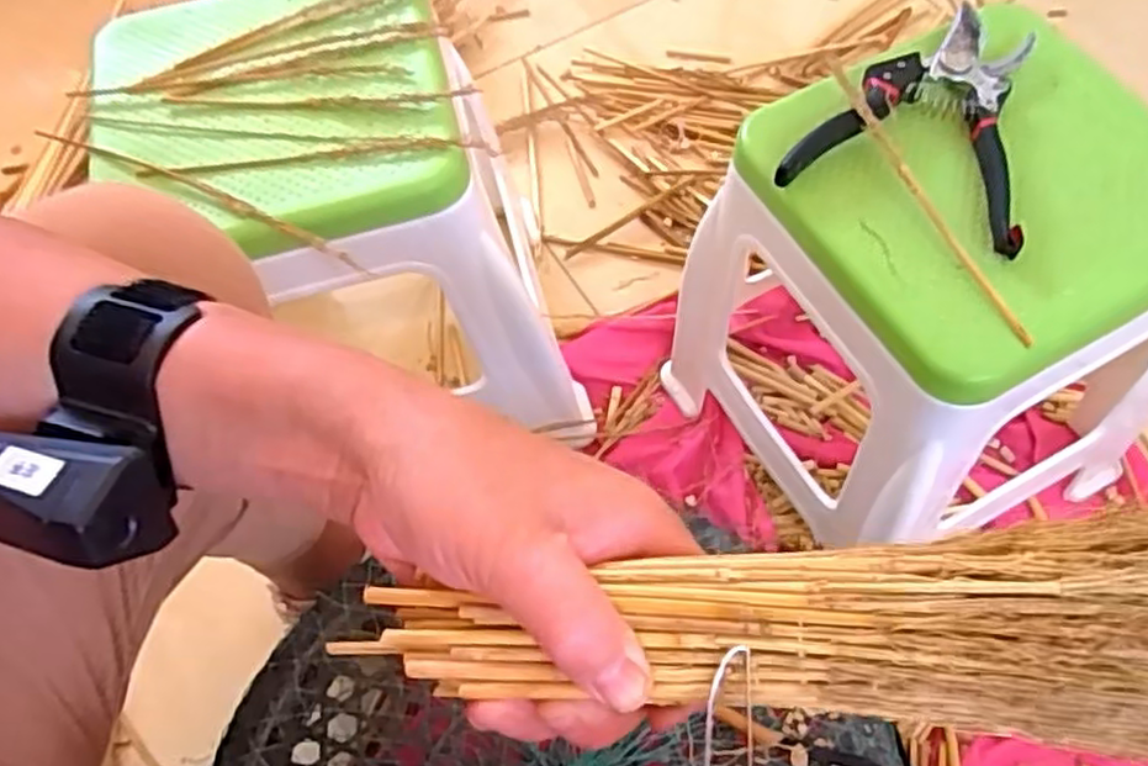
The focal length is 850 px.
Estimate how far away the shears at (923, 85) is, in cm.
52.3
